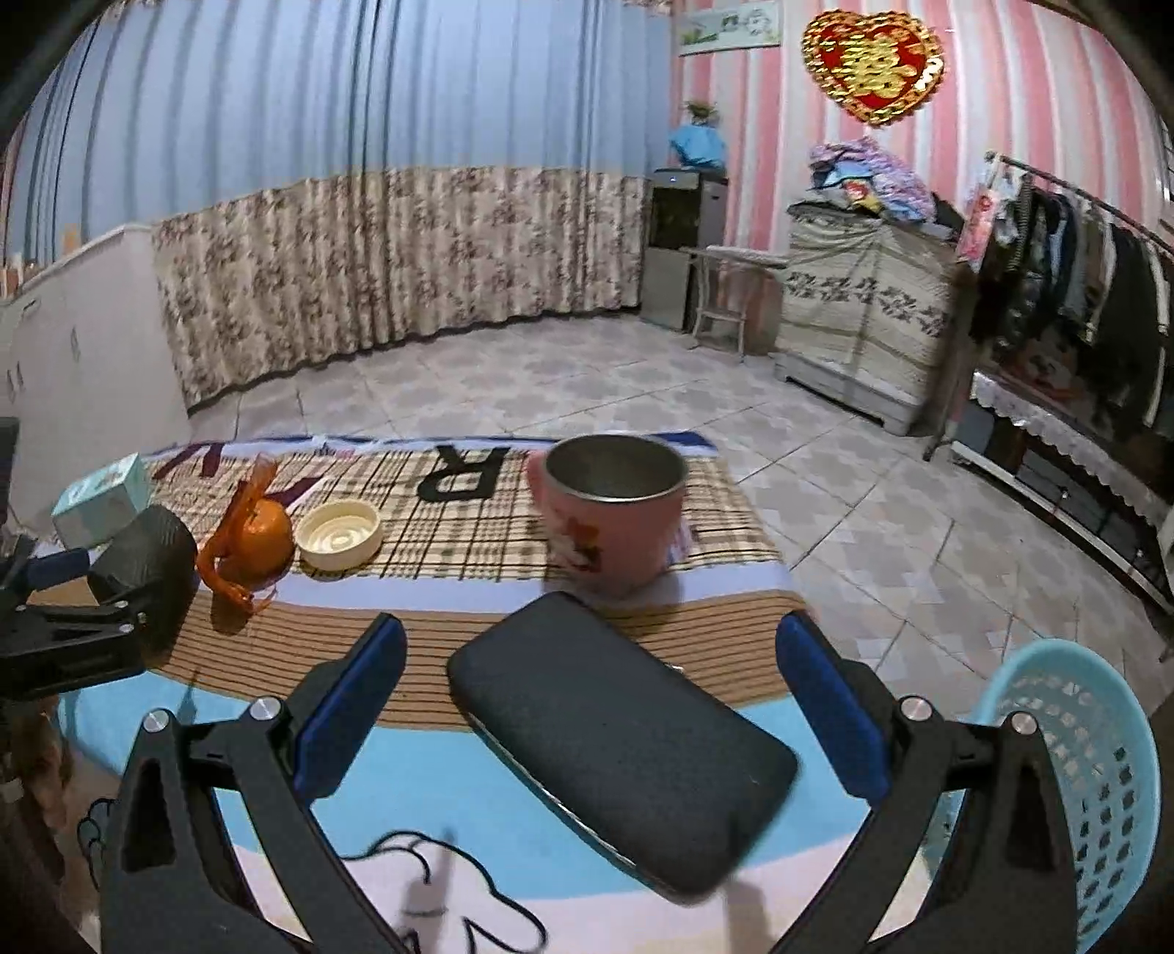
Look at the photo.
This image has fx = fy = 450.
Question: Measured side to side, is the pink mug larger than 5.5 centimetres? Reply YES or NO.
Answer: YES

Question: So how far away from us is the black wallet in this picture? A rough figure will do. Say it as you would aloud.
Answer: fifteen centimetres

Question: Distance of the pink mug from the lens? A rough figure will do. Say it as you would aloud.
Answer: twenty-one centimetres

